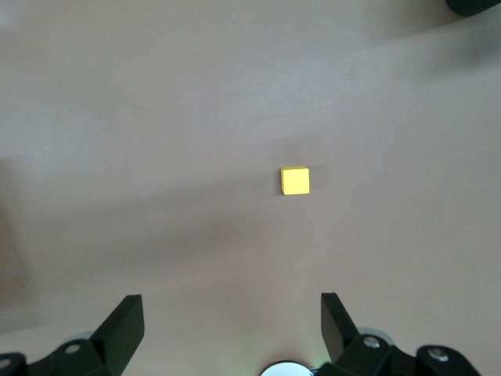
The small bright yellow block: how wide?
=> 5.1 centimeters.
